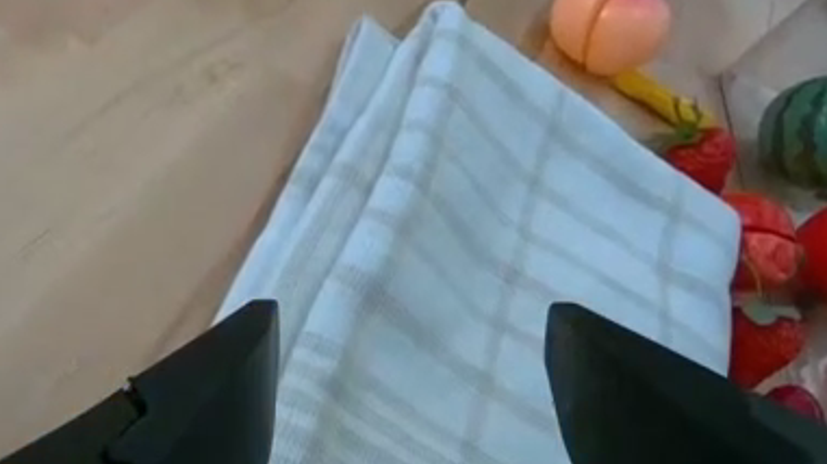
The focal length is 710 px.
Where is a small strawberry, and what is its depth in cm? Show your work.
Pixel: (695, 148)
Opposite edges: (673, 130), (730, 169)
Size in the image = √((730 - 673)² + (169 - 130)²) = 69 px
True size ≈ 3.2 cm
Depth = focal length × true size / size in the image = 710 × 3.2 / 69 = 32.9 cm
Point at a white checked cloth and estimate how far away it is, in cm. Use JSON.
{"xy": [478, 204], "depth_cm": 23.3}
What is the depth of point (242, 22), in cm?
25.9
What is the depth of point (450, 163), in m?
0.227
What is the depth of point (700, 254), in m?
0.269
